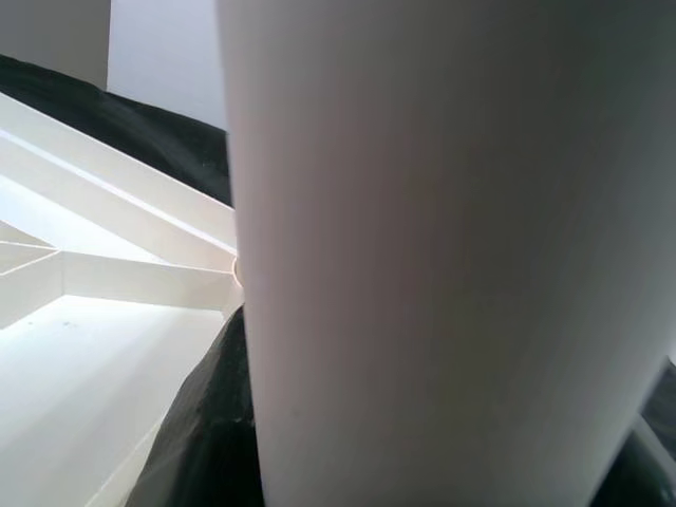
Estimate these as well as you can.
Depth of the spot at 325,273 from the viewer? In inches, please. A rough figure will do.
Its depth is about 2 inches.
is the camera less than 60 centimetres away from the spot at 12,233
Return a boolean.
True
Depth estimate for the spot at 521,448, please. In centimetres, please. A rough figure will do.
About 6 centimetres.
